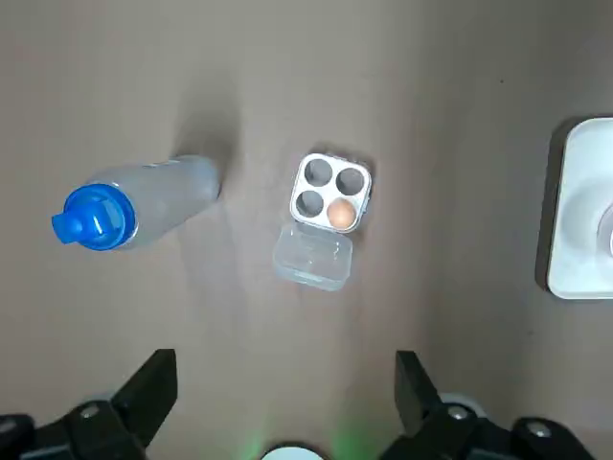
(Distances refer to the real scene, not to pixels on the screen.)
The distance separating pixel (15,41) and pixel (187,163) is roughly 32.0 centimeters.
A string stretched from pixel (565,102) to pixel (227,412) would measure 73.4 centimeters.
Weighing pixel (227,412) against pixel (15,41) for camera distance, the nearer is pixel (15,41).
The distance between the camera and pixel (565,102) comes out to 50.4 centimeters.
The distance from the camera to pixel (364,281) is 59.4 centimeters.
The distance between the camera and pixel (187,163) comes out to 50.2 centimeters.
